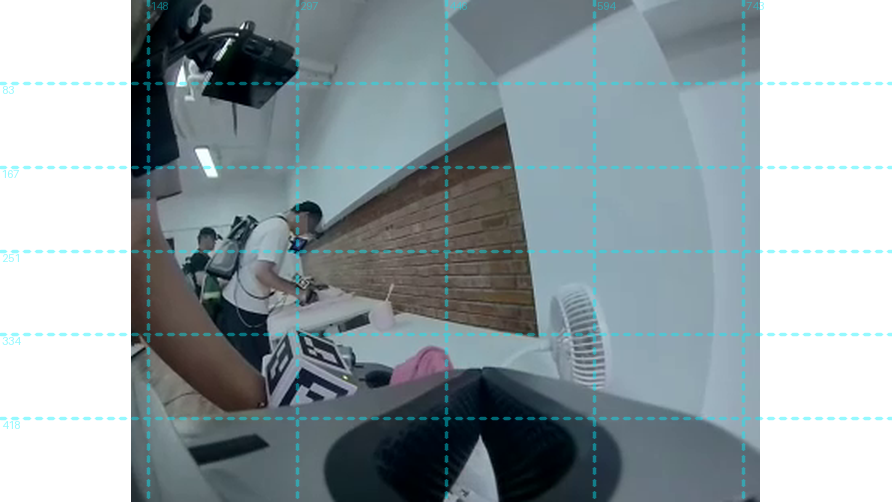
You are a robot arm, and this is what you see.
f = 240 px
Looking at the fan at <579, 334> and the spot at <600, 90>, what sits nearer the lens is the fan at <579, 334>.
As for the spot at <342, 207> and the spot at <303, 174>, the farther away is the spot at <303, 174>.
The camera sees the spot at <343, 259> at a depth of 2.40 meters.
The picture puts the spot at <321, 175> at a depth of 2.25 meters.
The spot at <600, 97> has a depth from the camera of 0.39 meters.
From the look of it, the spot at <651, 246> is 0.36 meters from the camera.
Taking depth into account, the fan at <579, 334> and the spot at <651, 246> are 0.30 meters apart.
